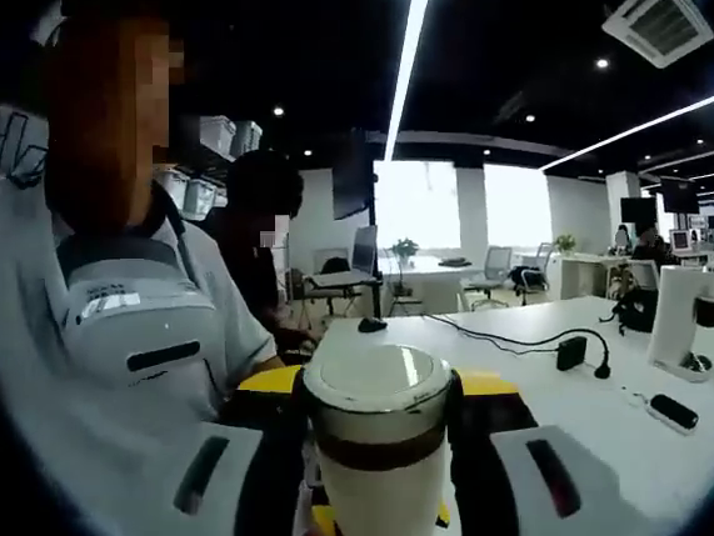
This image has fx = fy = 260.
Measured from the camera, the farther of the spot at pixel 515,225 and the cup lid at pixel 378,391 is the spot at pixel 515,225.
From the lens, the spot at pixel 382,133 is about 155.7 inches away.
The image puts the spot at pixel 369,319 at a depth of 33.5 inches.
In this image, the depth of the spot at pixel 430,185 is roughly 190.0 inches.
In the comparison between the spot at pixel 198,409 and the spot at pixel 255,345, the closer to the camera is the spot at pixel 198,409.
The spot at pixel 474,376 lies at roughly 3.6 inches from the camera.
